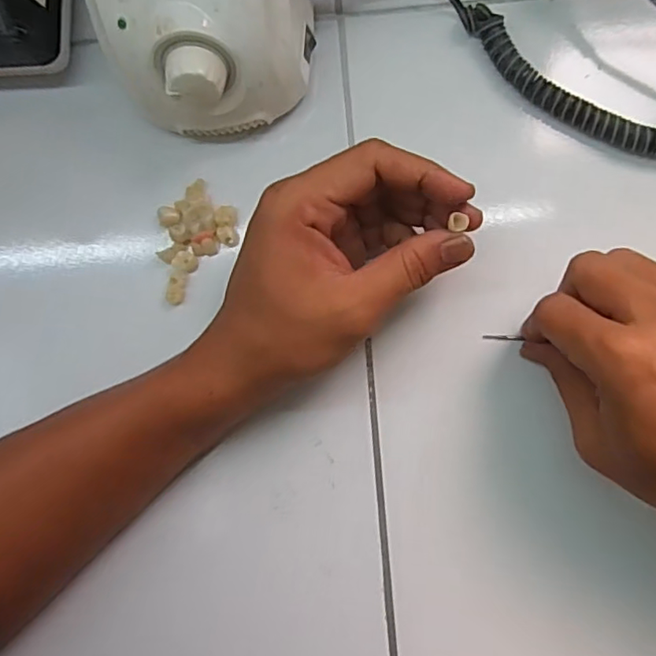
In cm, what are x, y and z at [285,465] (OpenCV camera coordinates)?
(-2.0, 7.4, 33.8)

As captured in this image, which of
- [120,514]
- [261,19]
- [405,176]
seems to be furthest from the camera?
[120,514]

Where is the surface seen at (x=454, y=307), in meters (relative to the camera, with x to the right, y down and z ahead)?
(0.074, -0.013, 0.319)

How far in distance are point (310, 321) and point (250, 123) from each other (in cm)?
13.7

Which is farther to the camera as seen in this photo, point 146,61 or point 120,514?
point 120,514

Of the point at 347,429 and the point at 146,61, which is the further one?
the point at 347,429

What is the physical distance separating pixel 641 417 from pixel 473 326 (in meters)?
0.116

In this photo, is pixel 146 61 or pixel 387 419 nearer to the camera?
pixel 146 61

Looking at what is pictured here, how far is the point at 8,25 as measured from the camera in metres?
0.301

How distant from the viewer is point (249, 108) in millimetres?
311

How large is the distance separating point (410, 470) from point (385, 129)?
0.198 m

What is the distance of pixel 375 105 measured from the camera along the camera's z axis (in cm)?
32.7

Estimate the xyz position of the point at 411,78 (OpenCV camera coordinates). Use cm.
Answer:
(5.1, -15.0, 32.3)

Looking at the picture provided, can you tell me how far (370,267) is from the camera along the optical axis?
262mm

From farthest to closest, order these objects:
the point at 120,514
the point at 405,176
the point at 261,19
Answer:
the point at 120,514, the point at 261,19, the point at 405,176

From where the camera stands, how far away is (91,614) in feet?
1.122

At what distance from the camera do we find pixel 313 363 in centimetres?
26.5

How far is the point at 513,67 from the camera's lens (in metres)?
0.301

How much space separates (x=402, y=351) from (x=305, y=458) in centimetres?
8.0

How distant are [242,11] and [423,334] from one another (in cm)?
19.1

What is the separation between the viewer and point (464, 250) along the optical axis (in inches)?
10.47

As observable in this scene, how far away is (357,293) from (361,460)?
0.113 meters

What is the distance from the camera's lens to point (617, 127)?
28.8 centimetres
